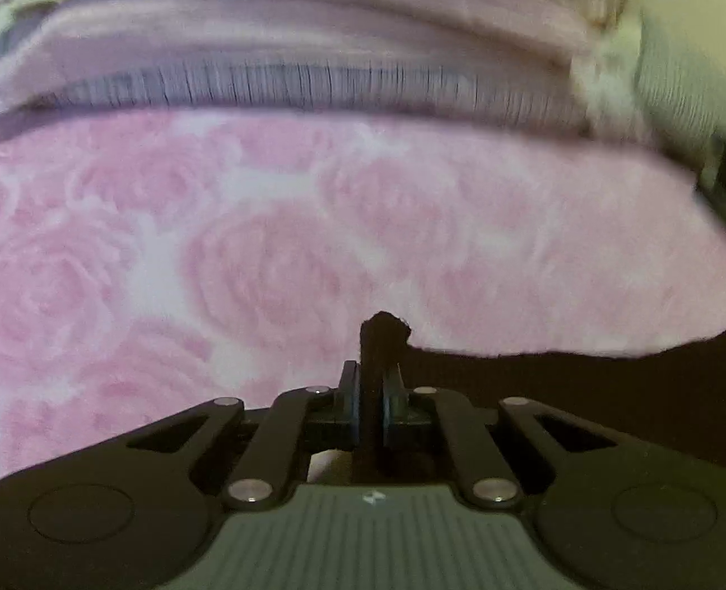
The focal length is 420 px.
Query: What distance is the spot at (x=603, y=549) from the camera at? Give it in meters.
Result: 0.043 meters
Query: Tell me the distance from the camera to the dark garment at (x=582, y=395). Give it in meters.
Result: 0.212 meters
Query: What's the depth of the spot at (x=64, y=165) in this frame? Give it in meters.
Result: 0.279 meters
Query: How far is it from the dark garment at (x=582, y=395) over to the pink rose-print bedspread at (x=218, y=261)? Give it in meters.
Result: 0.226 meters
Query: Camera distance of the pink rose-print bedspread at (x=218, y=261)? Give it in meters.
Result: 0.239 meters
Query: If I'm looking through this camera, how far away is the spot at (x=191, y=463)? Give it in meters.
Result: 0.067 meters
